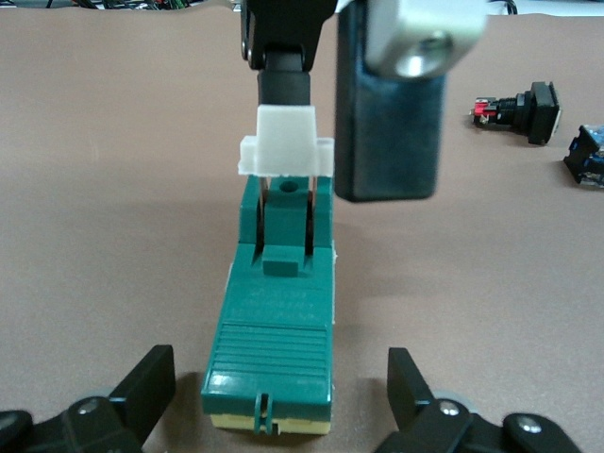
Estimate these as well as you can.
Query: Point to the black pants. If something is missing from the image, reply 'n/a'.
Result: n/a
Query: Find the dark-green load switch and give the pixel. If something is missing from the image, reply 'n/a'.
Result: 276,326
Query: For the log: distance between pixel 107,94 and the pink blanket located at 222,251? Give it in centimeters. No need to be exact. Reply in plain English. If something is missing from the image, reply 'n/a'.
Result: n/a
